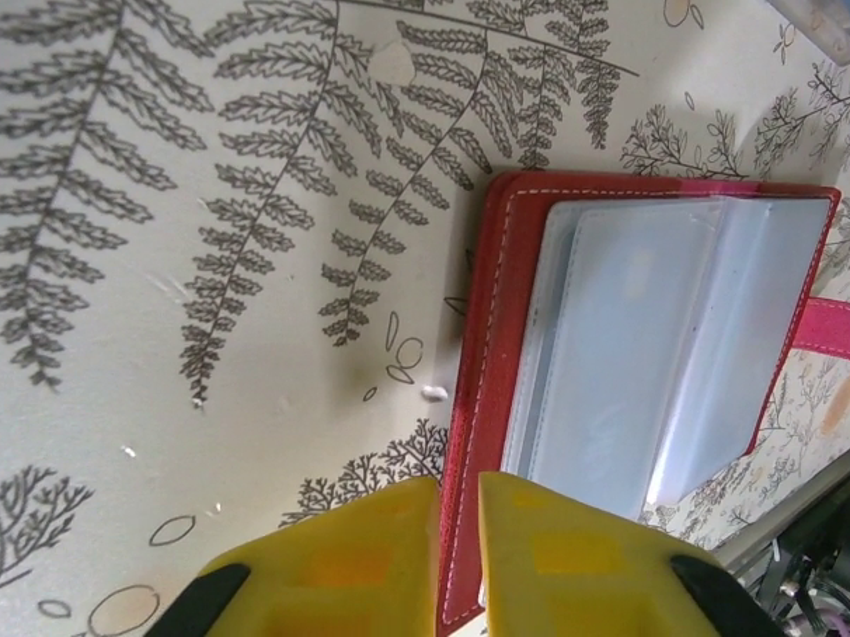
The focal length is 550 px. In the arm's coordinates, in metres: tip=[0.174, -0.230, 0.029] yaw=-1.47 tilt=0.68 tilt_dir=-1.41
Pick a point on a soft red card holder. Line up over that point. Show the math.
Soft red card holder: at (826, 327)
Going straight down, the gripper lands at: (406, 453)
Error right in the image ≈ 0.180 m
Error up in the image ≈ -0.026 m, after correcting for the viewing angle (in raw pixels, the point is above the landing spot)
Image right, in the arm's axes = (cos(yaw), sin(yaw)) = (cos(-1.47), sin(-1.47)) = (0.101, -0.995)
Image up, in the arm's axes = (-sin(yaw), cos(yaw)) = (0.995, 0.101)
Move = error right * image right + error up * image up = 0.180 * (0.101, -0.995) + (-0.026) * (0.995, 0.101) = (-0.008, -0.182) m
Goal = tip + move = (0.174, -0.230) + (-0.008, -0.182) = (0.166, -0.412) m
Length of the move = sqrt((-0.008)^2 + (-0.182)^2) = 0.182 m
Already lined up (within 0.02 m)? 0.182 >= 0.02, so no
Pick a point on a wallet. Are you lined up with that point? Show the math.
Wallet: at (638, 307)
Going straight down, the gripper lands at: (406, 453)
Error right in the image ≈ 0.058 m
Error up in the image ≈ 0.017 m
Image right, in the arm's axes = (cos(yaw), sin(yaw)) = (cos(-1.47), sin(-1.47)) = (0.101, -0.995)
Image up, in the arm's axes = (-sin(yaw), cos(yaw)) = (0.995, 0.101)
Move = error right * image right + error up * image up = 0.058 * (0.101, -0.995) + 0.017 * (0.995, 0.101) = (0.023, -0.056) m
Goal = tip + move = (0.174, -0.230) + (0.023, -0.056) = (0.197, -0.286) m
Length of the move = sqrt(0.023^2 + (-0.056)^2) = 0.061 m
Lined up (within 0.02 m)? 0.061 >= 0.02, so no
